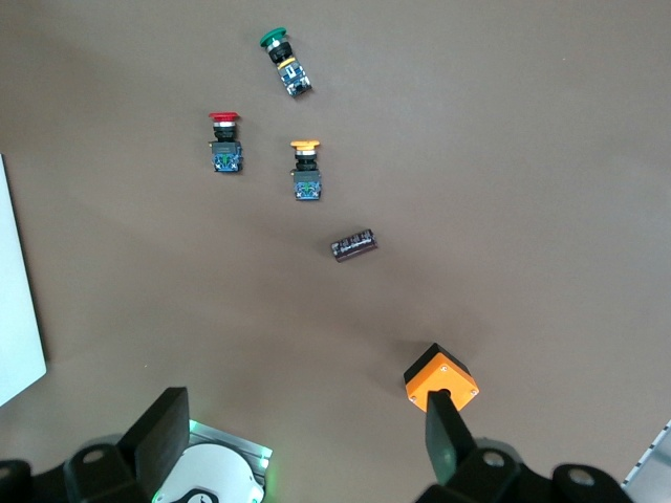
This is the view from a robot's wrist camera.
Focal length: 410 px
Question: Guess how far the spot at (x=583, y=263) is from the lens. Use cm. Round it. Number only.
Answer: 59

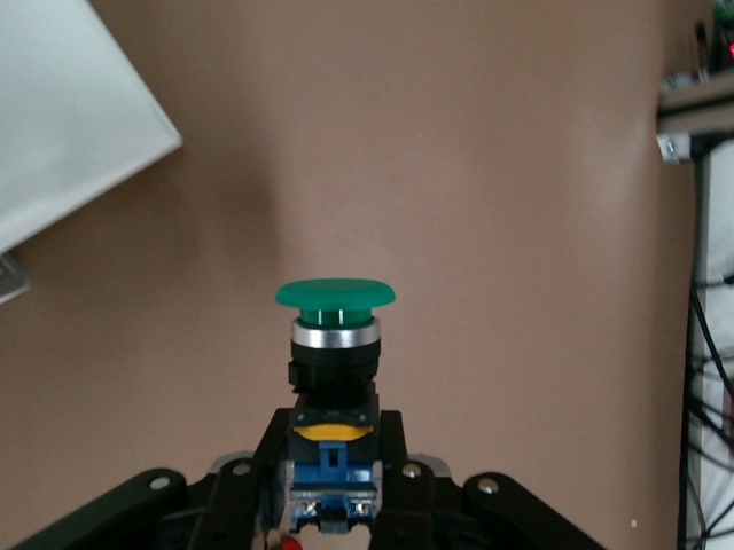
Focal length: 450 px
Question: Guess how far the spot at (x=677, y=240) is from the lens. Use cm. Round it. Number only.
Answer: 44

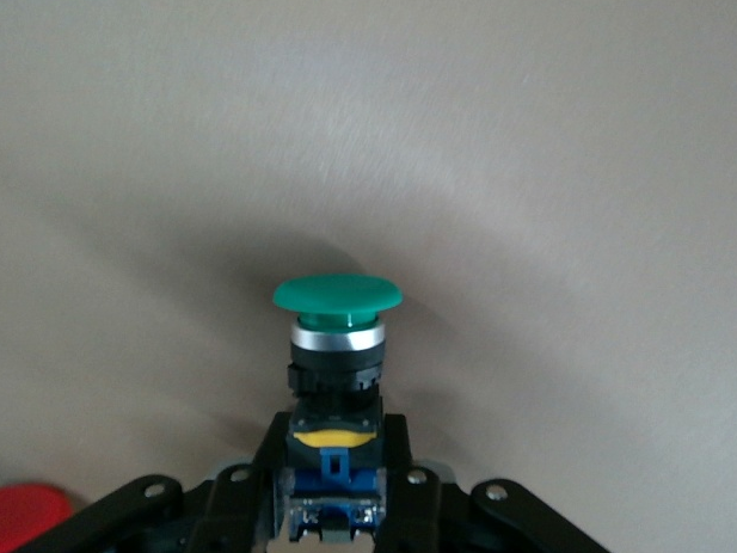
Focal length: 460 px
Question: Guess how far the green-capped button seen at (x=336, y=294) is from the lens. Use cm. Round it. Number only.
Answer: 13

